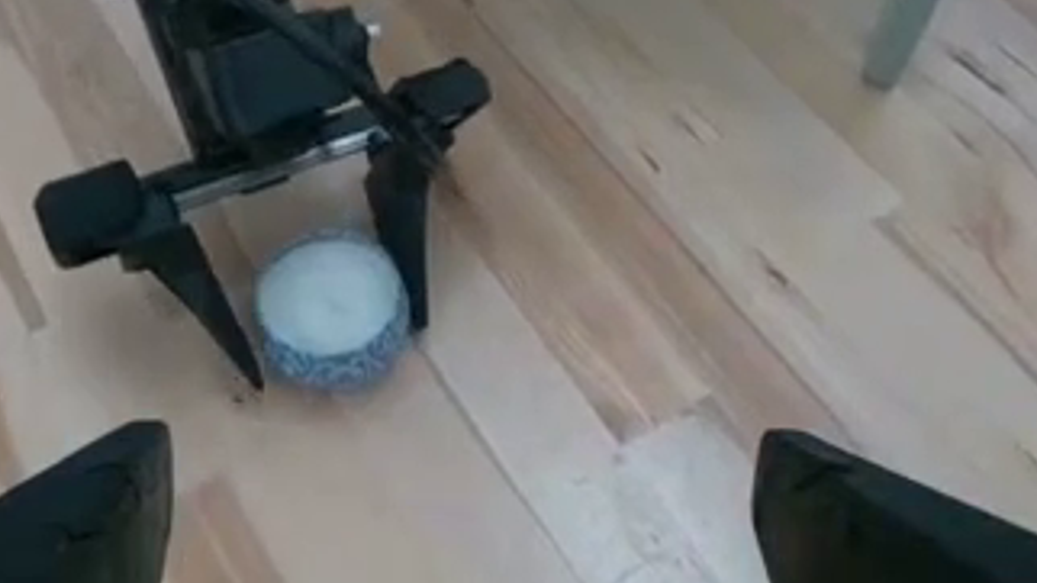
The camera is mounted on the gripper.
(1) How wide is the white tealight seen at column 326, row 301 from the gripper's point of view in cm? Leave out the unit.
Solution: 5.6
(2) How much distance separates the camera from the white tealight seen at column 326, row 301 in cm? Leave out the unit.
Solution: 41.3
